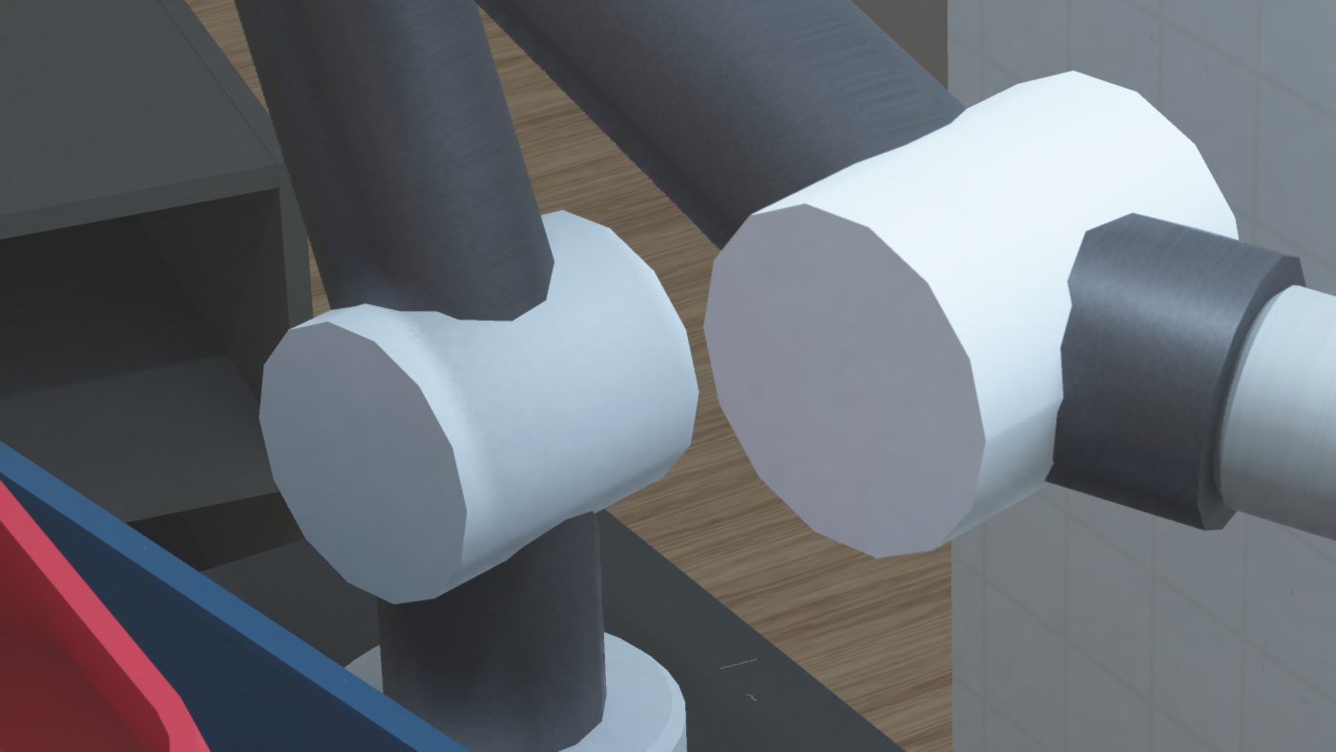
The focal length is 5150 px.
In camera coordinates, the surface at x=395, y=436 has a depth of 147 centimetres.
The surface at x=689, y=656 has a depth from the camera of 166 centimetres.
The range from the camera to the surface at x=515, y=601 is 151 centimetres.
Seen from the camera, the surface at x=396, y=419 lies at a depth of 147 centimetres.
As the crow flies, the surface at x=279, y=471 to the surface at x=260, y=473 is 69 centimetres.
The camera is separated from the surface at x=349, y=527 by 150 centimetres.
